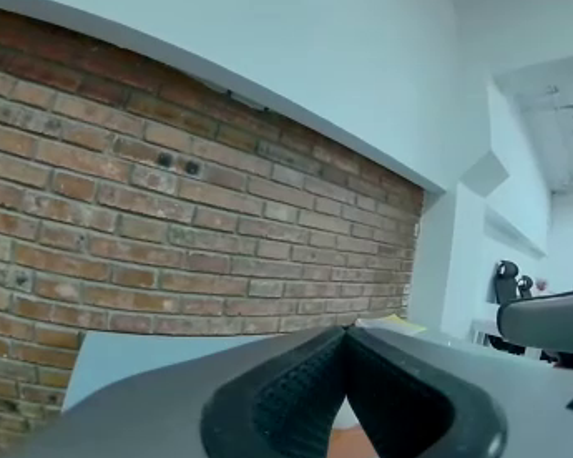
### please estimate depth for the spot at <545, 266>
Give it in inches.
118.1 inches

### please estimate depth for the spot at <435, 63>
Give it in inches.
36.9 inches

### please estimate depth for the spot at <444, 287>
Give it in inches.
38.9 inches

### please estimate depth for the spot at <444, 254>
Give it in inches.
40.0 inches

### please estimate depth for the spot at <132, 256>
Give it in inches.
22.8 inches

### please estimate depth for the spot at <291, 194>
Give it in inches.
30.8 inches

